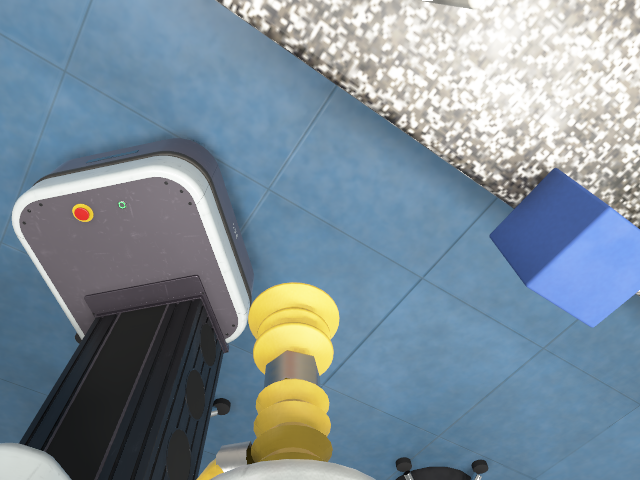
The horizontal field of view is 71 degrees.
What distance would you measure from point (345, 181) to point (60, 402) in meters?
0.891

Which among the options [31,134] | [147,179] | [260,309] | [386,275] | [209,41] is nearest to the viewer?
[260,309]

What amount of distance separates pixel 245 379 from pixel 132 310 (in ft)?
2.169

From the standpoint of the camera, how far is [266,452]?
0.277 ft

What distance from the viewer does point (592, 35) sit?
0.367 meters

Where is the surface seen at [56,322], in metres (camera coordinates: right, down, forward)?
(-0.908, 0.284, 1.539)

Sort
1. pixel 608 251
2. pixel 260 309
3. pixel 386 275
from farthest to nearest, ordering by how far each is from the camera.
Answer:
pixel 386 275 > pixel 608 251 > pixel 260 309

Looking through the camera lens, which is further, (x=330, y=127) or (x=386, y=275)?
(x=386, y=275)

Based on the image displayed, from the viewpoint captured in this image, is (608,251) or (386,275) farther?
(386,275)

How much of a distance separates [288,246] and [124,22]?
74.5 centimetres

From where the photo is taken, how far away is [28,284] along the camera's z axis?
1.456 metres

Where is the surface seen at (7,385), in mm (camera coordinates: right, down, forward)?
(-1175, 547, 1679)

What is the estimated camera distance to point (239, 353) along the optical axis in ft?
5.385

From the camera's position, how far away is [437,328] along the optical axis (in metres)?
1.616

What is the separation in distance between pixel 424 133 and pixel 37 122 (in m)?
1.187

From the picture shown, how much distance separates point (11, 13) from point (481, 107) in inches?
46.80

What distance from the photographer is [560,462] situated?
205.0 cm

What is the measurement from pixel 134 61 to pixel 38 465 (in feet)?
3.076

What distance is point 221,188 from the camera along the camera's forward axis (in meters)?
1.224

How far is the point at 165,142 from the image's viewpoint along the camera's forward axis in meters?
1.170

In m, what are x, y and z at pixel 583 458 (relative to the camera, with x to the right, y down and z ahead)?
(1.205, 0.999, 2.041)

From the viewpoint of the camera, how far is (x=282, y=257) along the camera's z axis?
4.727 ft

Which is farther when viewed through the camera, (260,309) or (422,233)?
(422,233)
